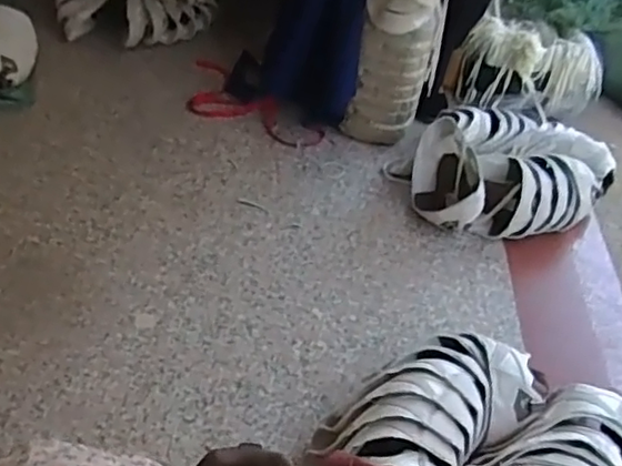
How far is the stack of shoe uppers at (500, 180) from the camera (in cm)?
135.2
